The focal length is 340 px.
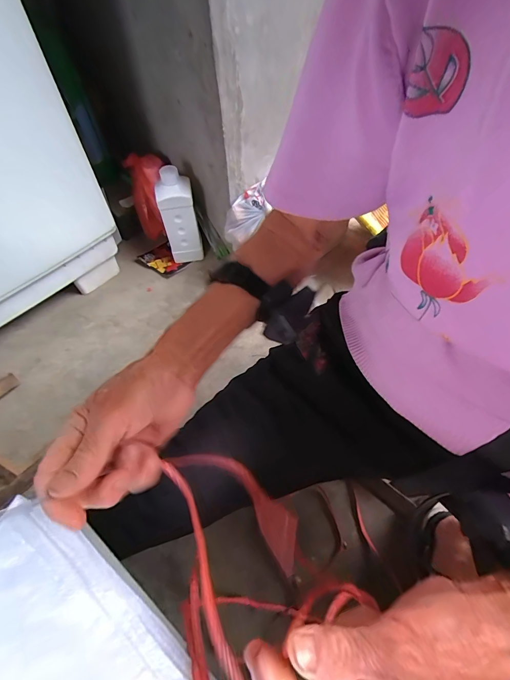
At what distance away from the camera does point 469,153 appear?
0.187 m

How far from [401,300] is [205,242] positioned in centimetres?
64.7

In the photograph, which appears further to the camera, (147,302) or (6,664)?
(147,302)

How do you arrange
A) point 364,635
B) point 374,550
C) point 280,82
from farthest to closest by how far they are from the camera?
point 280,82
point 374,550
point 364,635

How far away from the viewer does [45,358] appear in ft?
2.351

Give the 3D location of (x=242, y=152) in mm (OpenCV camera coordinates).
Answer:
(-23, -347, 639)

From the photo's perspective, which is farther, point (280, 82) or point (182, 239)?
point (182, 239)

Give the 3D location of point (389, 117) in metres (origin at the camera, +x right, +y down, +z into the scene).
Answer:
(0.080, -0.133, 0.206)

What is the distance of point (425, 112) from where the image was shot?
0.193 meters

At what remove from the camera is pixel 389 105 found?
0.200 m

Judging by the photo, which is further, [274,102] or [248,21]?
[274,102]

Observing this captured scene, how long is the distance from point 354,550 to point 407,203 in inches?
19.50

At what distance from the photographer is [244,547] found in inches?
20.23

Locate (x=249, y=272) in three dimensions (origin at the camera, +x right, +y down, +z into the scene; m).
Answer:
(-0.005, -0.065, 0.332)

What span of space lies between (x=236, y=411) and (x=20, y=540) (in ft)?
0.735

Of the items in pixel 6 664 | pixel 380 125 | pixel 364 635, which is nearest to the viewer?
pixel 364 635

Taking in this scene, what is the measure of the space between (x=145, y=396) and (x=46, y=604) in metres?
0.206

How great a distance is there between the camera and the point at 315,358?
38.4 cm

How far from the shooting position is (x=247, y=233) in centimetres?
67.2

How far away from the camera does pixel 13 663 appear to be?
27.4 centimetres

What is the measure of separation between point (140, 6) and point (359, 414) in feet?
2.589

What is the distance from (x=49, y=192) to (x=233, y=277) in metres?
0.507

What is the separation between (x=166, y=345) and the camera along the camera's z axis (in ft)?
0.878
